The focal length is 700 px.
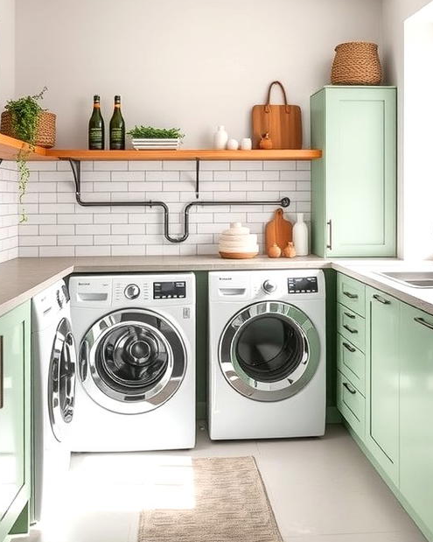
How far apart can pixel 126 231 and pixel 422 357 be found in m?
2.35

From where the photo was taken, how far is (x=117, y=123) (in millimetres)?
4219

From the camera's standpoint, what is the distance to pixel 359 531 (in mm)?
2821

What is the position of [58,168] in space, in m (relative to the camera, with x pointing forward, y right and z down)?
(4.39, -0.99, -0.64)

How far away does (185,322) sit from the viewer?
3760 millimetres

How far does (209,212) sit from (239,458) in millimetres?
1571

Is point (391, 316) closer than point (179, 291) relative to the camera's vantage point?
Yes

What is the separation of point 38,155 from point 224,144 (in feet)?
3.57

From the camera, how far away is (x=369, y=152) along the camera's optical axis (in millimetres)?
4170

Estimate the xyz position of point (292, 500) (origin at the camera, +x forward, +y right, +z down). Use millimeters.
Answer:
(3131, 338, 1015)

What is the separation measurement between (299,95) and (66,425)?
251 cm

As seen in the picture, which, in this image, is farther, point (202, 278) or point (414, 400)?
point (202, 278)

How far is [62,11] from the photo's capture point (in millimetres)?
4333

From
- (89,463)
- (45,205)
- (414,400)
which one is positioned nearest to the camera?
(414,400)

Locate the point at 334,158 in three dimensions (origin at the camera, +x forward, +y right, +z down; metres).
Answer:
(4.13, 0.70, -0.67)

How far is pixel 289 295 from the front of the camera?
12.6 ft

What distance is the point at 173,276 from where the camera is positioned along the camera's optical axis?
3788mm

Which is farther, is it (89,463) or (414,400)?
(89,463)

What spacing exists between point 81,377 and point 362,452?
1.53 m

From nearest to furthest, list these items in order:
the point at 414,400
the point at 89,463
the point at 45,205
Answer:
the point at 414,400 < the point at 89,463 < the point at 45,205

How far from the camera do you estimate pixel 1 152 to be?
342cm

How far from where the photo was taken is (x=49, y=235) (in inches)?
174

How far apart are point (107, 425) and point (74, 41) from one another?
92.4 inches
